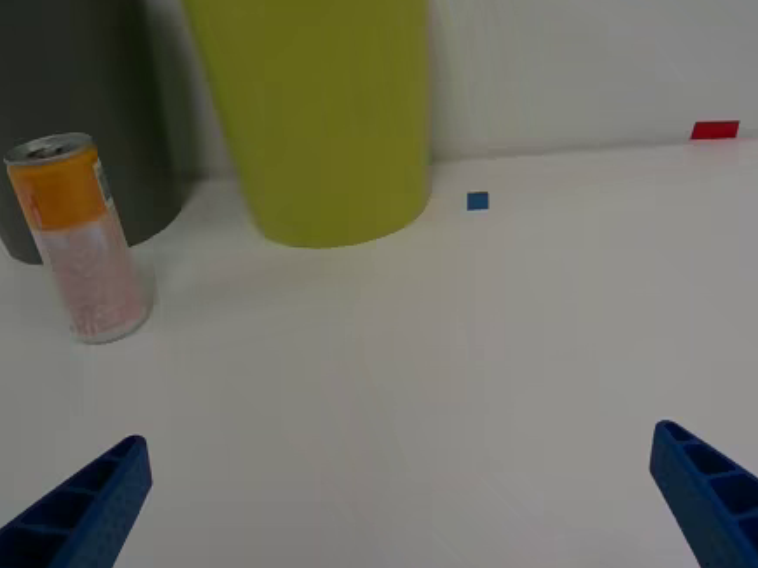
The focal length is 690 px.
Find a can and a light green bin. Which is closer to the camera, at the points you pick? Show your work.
Can: pixel (79, 236), depth ≈ 42.5 cm
Light green bin: pixel (314, 86), depth ≈ 48.0 cm
Compare the depths: 42.5 < 48.0
Closer: can
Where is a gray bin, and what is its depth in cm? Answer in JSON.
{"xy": [72, 100], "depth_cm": 51.3}
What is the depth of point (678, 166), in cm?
63.4
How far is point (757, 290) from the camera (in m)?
0.444
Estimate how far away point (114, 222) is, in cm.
44.4
